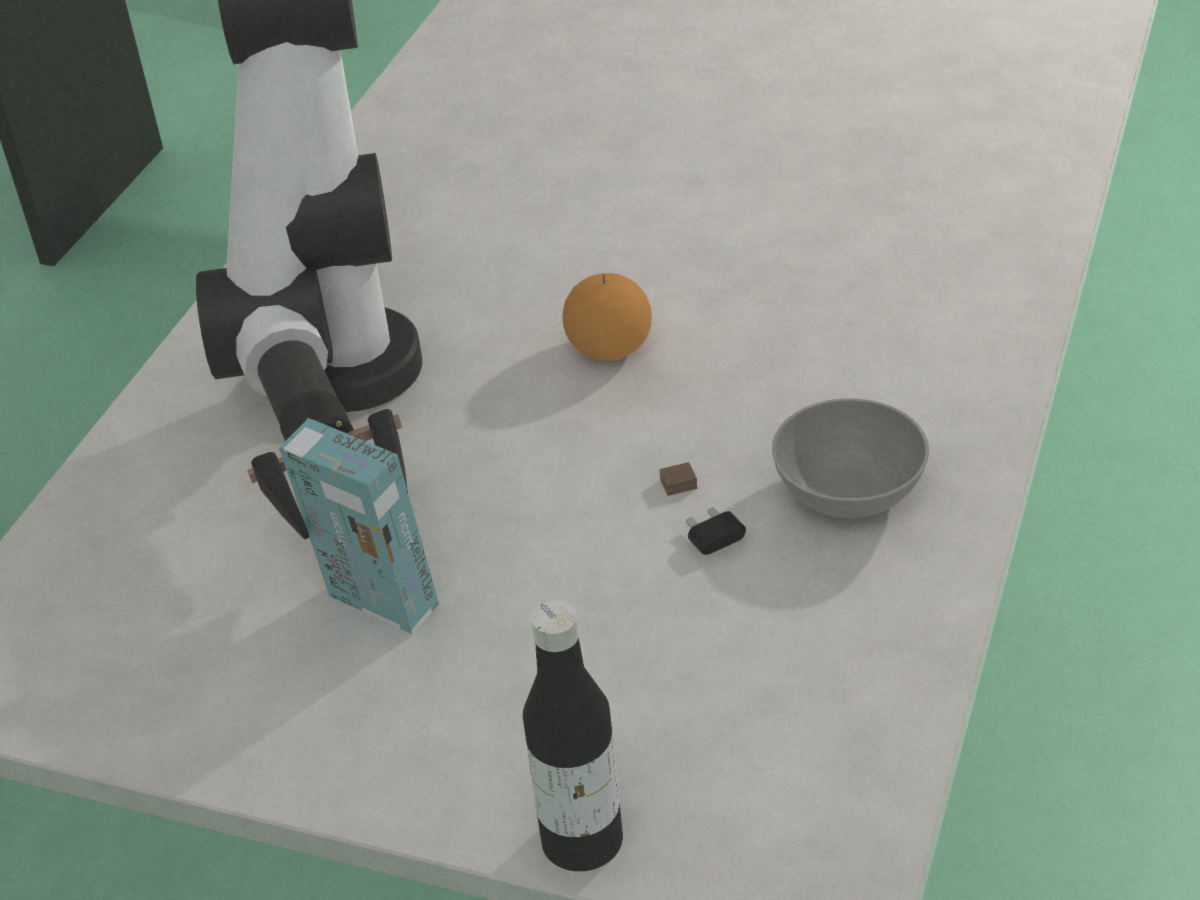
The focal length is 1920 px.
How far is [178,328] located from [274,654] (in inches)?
18.83

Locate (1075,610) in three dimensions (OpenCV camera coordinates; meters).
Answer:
(0.663, 0.224, 2.679)

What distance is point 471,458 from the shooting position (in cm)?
173.1

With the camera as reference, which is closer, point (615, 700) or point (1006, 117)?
point (615, 700)

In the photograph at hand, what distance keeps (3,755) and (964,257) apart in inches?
40.06

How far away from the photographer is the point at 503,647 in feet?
5.090

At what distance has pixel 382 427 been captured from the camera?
158.8cm

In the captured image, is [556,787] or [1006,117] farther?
[1006,117]

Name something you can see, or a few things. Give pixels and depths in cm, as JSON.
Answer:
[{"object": "box", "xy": [360, 524], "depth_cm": 149.2}, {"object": "block", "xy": [678, 478], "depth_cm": 167.1}]

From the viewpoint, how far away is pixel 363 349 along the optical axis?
1781 millimetres

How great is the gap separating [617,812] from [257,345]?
55.2 centimetres

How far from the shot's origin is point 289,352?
1657mm

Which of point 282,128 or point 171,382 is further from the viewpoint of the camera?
point 171,382

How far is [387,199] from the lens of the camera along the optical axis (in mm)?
2063

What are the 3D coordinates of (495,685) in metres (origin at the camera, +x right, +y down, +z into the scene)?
(-0.083, 0.186, 1.521)

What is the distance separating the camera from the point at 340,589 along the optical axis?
1.589 metres

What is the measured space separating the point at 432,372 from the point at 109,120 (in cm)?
199.6

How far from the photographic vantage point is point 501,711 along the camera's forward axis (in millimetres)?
1500
